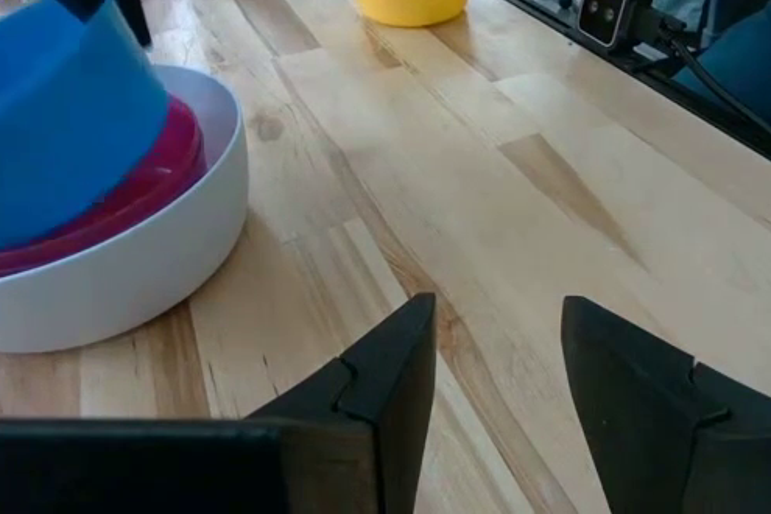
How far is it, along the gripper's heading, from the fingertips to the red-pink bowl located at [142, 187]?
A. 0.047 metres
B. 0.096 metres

B

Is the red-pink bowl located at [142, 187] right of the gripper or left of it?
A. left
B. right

A

